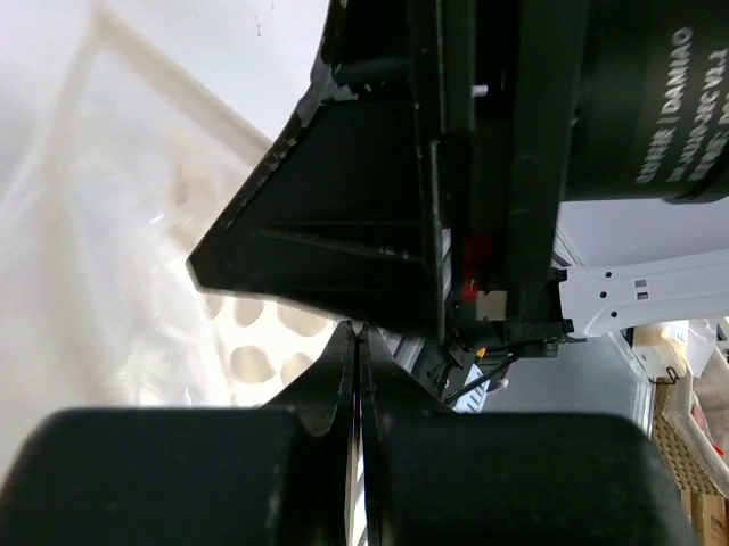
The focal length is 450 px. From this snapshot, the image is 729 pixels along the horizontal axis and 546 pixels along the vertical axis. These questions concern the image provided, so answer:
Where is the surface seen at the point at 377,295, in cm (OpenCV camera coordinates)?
(0.3, 0.5, 12.9)

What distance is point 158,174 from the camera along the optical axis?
34.6cm

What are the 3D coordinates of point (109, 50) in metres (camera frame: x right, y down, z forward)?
(-0.198, -0.175, 0.339)

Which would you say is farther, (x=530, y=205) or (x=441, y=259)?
(x=441, y=259)

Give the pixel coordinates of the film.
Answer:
(114,250)

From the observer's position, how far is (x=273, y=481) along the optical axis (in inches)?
1.25

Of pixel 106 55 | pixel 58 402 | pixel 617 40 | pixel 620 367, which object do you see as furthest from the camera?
pixel 620 367

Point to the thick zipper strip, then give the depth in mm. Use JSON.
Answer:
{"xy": [171, 74], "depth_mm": 368}

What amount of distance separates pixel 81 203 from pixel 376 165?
28.4cm

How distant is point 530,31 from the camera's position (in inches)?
2.80

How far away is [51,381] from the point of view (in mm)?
278

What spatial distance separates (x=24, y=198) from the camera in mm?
287

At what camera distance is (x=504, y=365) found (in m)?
0.55

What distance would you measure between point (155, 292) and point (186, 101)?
16.6 cm

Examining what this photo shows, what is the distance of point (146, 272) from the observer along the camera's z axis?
1.070ft

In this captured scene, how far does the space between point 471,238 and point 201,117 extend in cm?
34.3

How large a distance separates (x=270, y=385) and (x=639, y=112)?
34.0 centimetres

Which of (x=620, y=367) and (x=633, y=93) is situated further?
(x=620, y=367)

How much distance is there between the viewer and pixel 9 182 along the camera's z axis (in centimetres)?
28.4
